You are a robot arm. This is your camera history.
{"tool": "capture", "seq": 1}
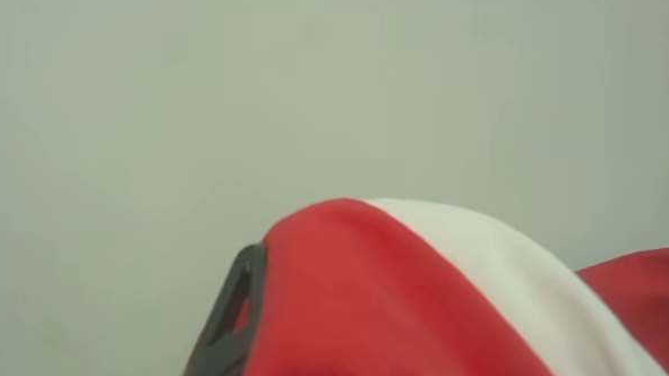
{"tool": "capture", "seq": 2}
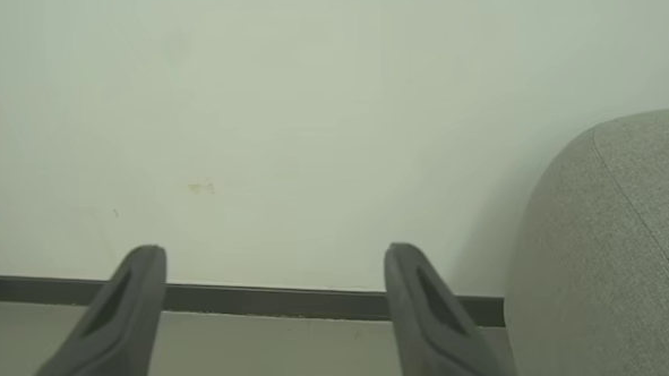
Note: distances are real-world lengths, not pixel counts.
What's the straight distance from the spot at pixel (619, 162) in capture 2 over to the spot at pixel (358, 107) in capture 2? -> 25.9 centimeters
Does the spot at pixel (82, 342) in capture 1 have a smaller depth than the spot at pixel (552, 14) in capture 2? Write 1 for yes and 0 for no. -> 0
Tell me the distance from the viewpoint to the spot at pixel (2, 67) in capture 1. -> 56.4 centimeters
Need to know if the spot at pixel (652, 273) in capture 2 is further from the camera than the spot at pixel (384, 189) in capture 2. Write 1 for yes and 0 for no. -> 0
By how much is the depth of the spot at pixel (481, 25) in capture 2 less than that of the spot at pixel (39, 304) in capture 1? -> 11.1 centimeters
